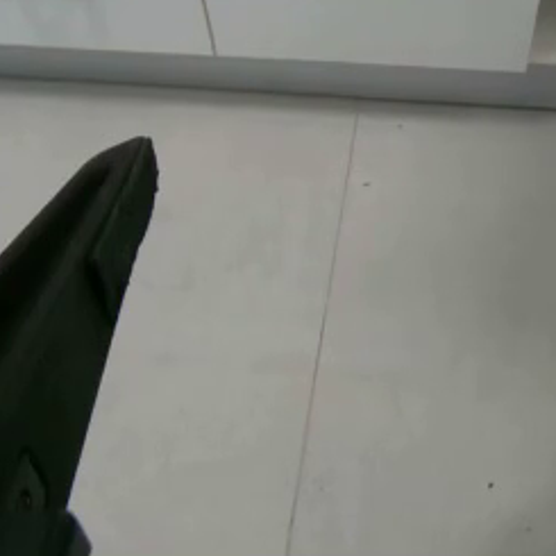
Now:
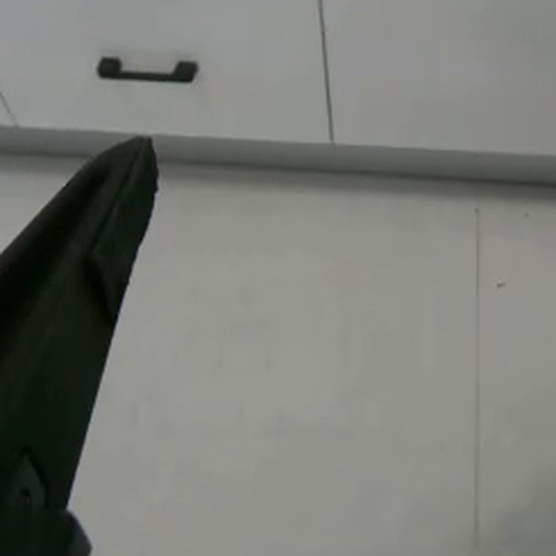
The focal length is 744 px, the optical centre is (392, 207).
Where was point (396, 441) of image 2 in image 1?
[251, 306]
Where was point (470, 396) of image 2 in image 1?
[323, 271]
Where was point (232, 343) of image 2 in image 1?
hidden
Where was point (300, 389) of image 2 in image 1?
[172, 264]
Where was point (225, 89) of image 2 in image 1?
[113, 0]
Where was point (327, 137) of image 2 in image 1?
[209, 47]
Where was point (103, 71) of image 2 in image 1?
out of view
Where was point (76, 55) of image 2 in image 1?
out of view
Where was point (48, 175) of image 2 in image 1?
out of view
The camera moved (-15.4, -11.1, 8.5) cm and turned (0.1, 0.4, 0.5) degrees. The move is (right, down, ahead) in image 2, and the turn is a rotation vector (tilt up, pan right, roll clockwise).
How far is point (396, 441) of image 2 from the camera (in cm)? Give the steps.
Same point in image 1: (251, 306)
Lens distortion: small
With the camera's turn undone = (251, 306) rotated by (-0.1, -0.4, -0.5) degrees = (246, 309)
Disparity in x = 246 - 396 = -150 px
Pixels from centre = 246 - 392 = -146 px
Depth = (focal length * move right - pixels from centre * move ahead) / disparity = (744 * (-15.4) - (-146) * 8.5) / (-150) = (-11457.6 - (-1241)) / (-150) = -10216.6 / (-150) = 68.1 cm
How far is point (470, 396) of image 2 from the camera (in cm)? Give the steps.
Same point in image 1: (323, 271)
Lens distortion: small
With the camera's turn undone = (323, 271) rotated by (-0.1, -0.4, -0.5) degrees = (318, 273)
Disparity in x = 318 - 470 = -152 px
Pixels from centre = 318 - 392 = -74 px
Depth = (focal length * move right - pixels from centre * move ahead) / disparity = (744 * (-15.4) - (-74) * 8.5) / (-152) = (-11457.6 - (-629)) / (-152) = -10828.6 / (-152) = 71.2 cm
